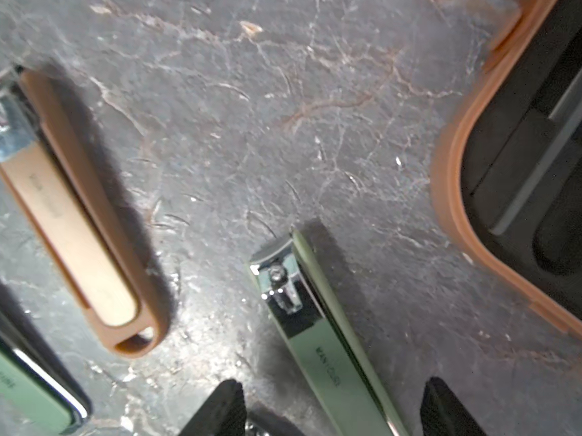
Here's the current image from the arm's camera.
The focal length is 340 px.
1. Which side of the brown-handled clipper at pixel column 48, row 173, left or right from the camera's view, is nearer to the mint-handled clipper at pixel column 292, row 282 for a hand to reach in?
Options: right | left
right
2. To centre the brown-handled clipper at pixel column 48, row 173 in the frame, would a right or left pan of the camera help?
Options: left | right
left
